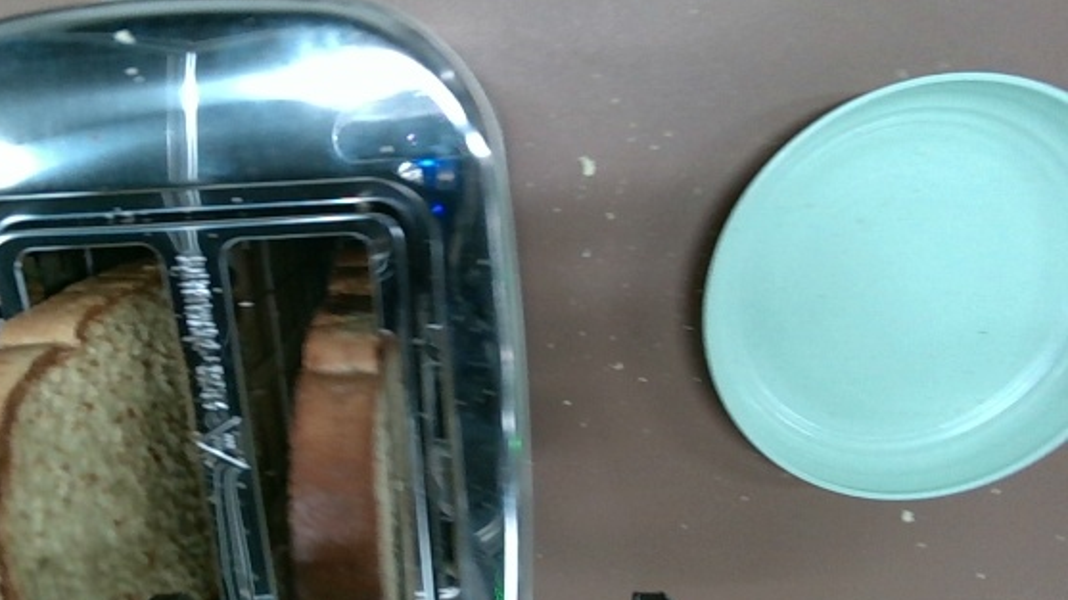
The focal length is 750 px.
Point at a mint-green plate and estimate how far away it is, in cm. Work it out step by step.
Location: (886, 286)
Edges: (885, 89), (885, 497)
Apparent size = 497 - 89 = 408 px
Physical size: about 19.5 cm
Distance from the camera = focal length * physical size / apparent size = 750 * 19.5 / 408 = 35.8 cm
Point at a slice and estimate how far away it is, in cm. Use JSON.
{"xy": [60, 497], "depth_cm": 16.8}
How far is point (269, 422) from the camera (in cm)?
20.2
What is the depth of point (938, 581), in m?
0.40
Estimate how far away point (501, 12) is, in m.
0.33
